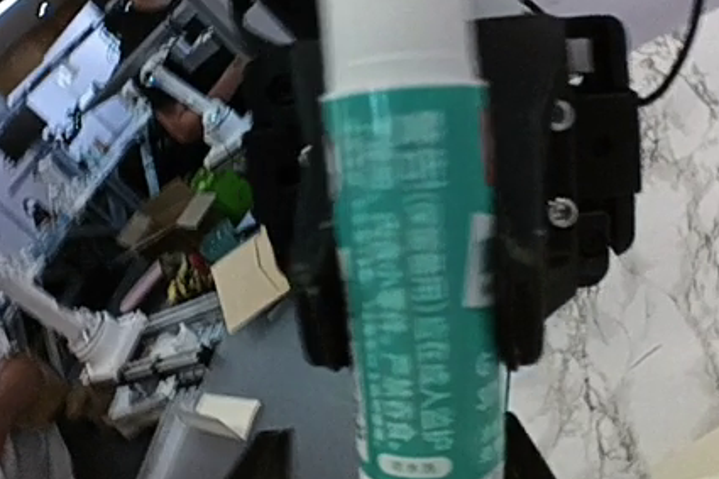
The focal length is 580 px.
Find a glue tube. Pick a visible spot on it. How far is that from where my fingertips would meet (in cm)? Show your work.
Where the fingertips would meet: pixel (368, 454), depth ~ 9.4 cm
Glue tube: pixel (406, 95), depth ~ 6.2 cm
Forward = object depth - fingertip depth = 6.2 - 9.4 = -3.2 cm
Right of the fingertips ~ 0.4 cm
Down from the fingertips ~ -5.9 cm
Straight-line distance = sqrt(forward**2 + right**2 + down**2) = sqrt((-3.2)**2 + 0.4**2 + (-5.9)**2) = 6.7 cm
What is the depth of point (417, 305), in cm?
6.3
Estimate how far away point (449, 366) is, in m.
0.06
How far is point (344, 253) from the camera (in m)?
0.07
